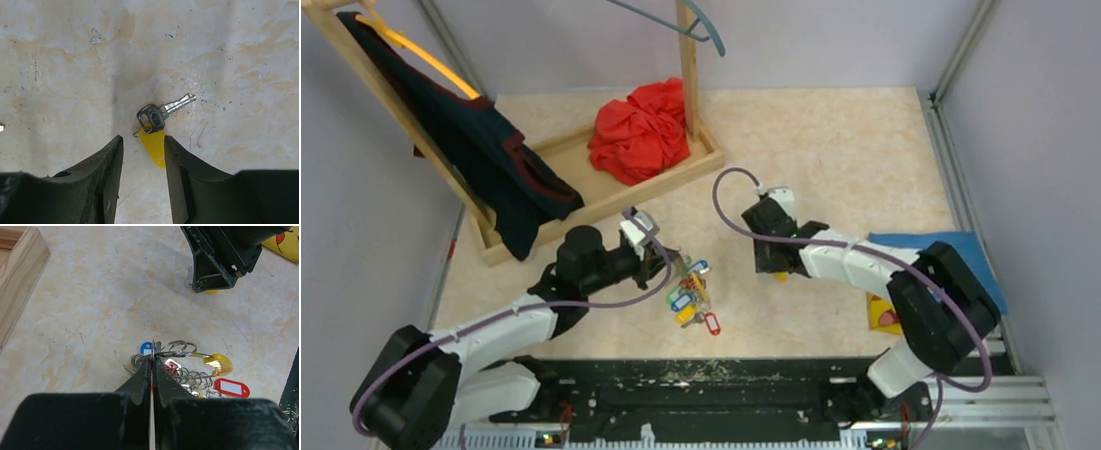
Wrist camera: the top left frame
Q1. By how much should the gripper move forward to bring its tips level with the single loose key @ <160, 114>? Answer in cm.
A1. 2.2 centimetres

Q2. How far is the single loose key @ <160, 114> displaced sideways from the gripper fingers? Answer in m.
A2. Right by 0.014 metres

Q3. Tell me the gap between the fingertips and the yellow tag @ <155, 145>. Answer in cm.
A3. 2.3 centimetres

